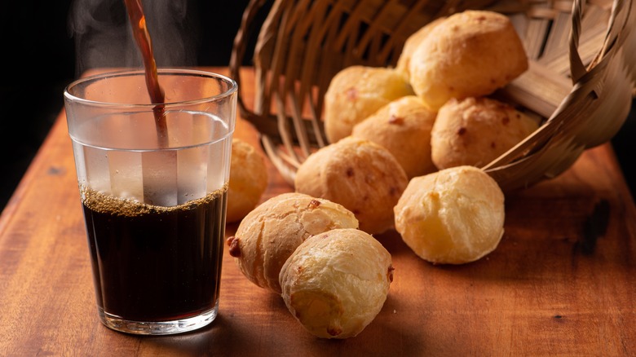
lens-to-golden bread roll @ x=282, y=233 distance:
18.3 inches
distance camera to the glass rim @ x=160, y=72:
18.5 inches
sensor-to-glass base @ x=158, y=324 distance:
17.8 inches
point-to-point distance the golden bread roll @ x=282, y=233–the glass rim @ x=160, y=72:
3.2 inches
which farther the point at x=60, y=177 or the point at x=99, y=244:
the point at x=60, y=177
